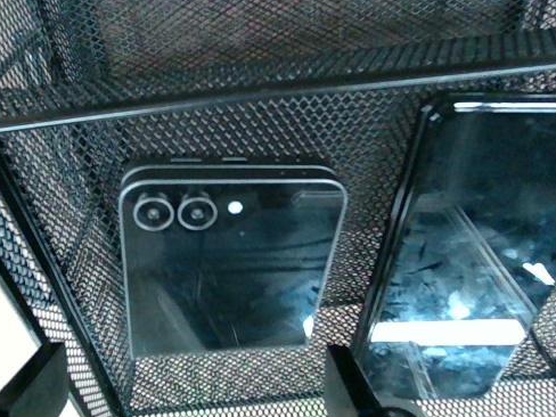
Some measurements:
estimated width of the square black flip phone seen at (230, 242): 2.8 in.
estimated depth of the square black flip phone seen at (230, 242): 5.8 in.
